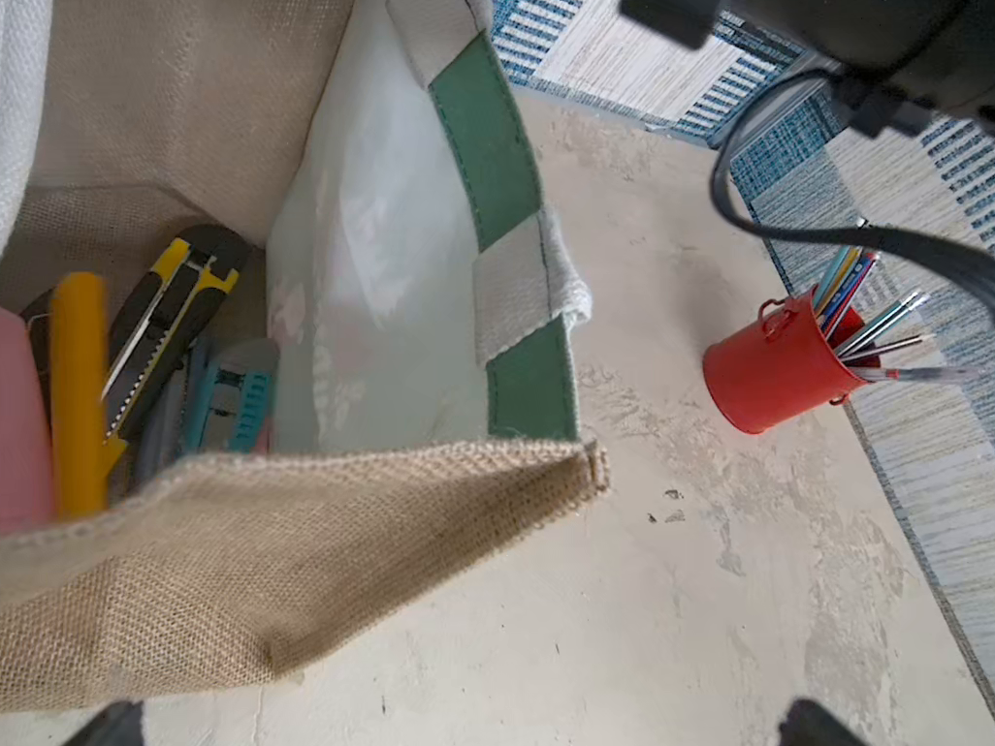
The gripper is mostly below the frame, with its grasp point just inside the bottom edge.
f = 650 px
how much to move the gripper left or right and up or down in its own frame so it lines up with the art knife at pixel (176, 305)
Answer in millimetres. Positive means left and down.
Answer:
151, 42
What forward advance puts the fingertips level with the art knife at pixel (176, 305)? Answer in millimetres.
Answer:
253
